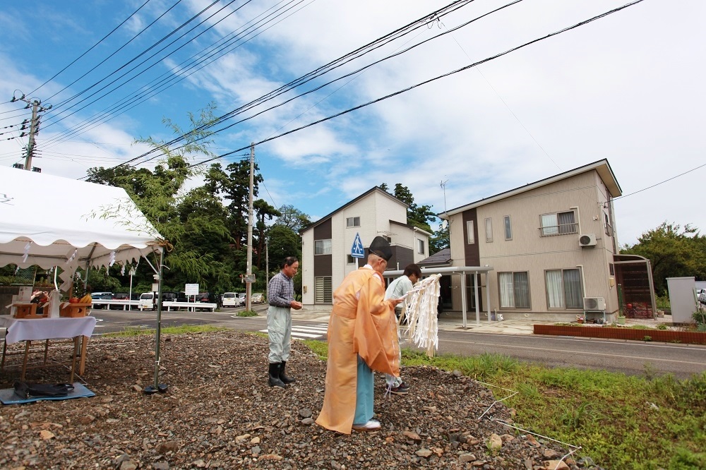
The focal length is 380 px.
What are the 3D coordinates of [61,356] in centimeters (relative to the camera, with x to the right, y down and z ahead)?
(-551, 229, 716)

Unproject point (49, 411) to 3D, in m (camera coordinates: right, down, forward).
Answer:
(-3.11, 1.82, 3.88)

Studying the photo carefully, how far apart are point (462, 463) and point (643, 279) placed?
20490mm

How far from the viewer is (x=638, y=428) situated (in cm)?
348

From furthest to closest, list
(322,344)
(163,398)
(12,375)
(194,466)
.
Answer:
(322,344), (12,375), (163,398), (194,466)

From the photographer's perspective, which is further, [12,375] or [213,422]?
[12,375]

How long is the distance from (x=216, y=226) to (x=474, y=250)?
13466 millimetres

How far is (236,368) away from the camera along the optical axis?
6.10 metres

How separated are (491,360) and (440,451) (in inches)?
119

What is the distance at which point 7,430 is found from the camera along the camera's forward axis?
11.0ft

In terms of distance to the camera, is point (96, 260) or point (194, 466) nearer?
point (194, 466)

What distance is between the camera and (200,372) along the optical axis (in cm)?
584

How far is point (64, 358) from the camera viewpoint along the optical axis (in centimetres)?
695

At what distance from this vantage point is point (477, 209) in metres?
20.1

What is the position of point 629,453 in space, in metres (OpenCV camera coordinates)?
(2.29, 1.81, 3.13)

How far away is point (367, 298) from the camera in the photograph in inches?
141

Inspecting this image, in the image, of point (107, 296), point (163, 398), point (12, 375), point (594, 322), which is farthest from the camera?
point (107, 296)

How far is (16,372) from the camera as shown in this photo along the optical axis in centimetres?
573

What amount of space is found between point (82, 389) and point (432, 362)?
510 cm

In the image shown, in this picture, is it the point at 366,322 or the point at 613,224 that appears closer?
the point at 366,322

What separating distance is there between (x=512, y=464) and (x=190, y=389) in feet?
12.8

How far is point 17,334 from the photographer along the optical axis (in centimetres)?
457

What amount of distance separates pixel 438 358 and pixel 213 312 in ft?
86.8
